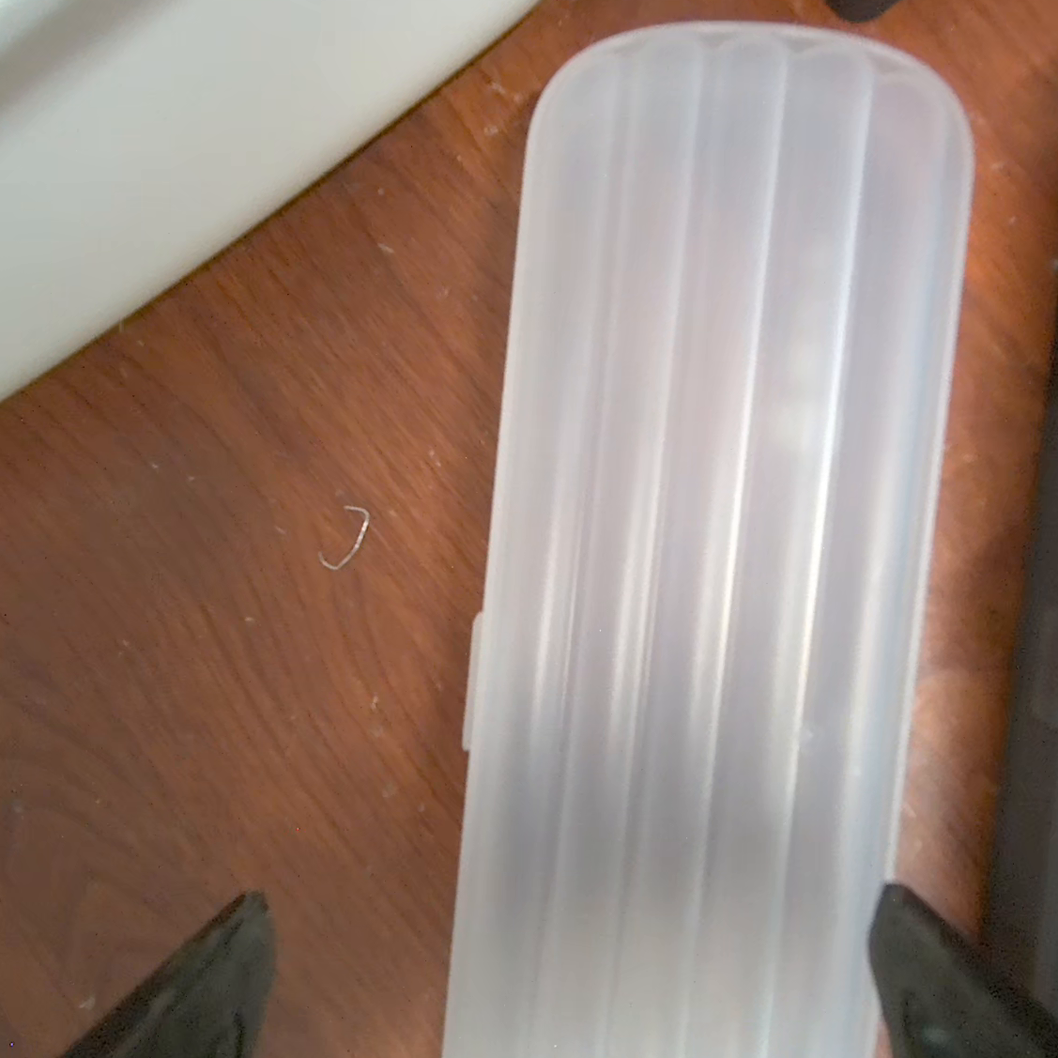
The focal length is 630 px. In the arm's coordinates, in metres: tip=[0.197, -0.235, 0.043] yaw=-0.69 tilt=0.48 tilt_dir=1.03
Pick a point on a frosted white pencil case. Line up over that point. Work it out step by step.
Frosted white pencil case: pixel (706, 517)
Spot straight below the gripper: (589, 830)
Error right in the picture ~ 0.022 m
Error up in the picture ~ 0.056 m
Picture right, in the arm's axes = (cos(yaw), sin(yaw)) = (cos(-0.69), sin(-0.69)) = (0.771, -0.637)
Picture up, in the arm's axes = (-sin(yaw), cos(yaw)) = (0.637, 0.771)
Move = error right * picture right + error up * picture up = 0.022 * (0.771, -0.637) + 0.056 * (0.637, 0.771) = (0.053, 0.029) m
Target = tip + move = (0.197, -0.235) + (0.053, 0.029) = (0.250, -0.206) m
Length of the move = sqrt(0.053**2 + 0.029**2) = 0.060 m
Lined up to begin with (within 0.02 m)? 0.060 >= 0.02, so no
